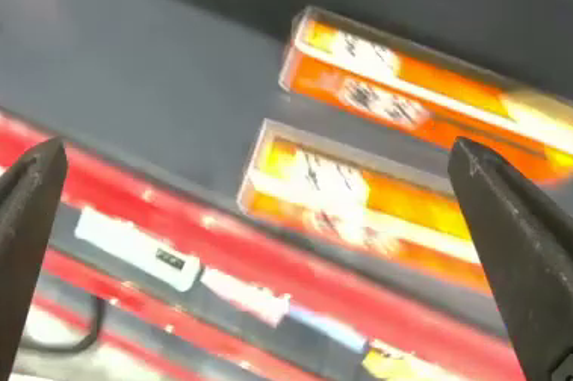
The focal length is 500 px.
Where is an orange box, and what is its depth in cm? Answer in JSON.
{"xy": [327, 189], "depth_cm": 25.7}
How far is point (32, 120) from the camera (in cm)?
30.6
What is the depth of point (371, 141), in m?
0.323
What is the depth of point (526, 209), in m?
0.102
